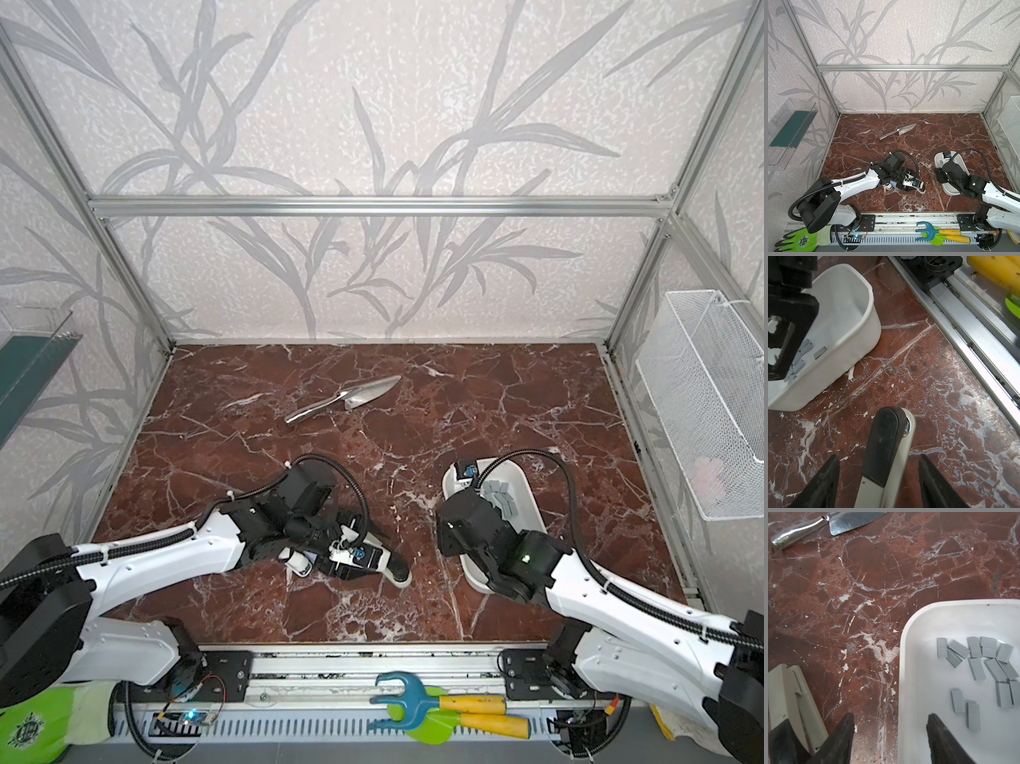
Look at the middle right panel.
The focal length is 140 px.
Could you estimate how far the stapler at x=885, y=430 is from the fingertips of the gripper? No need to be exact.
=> ~0.04 metres
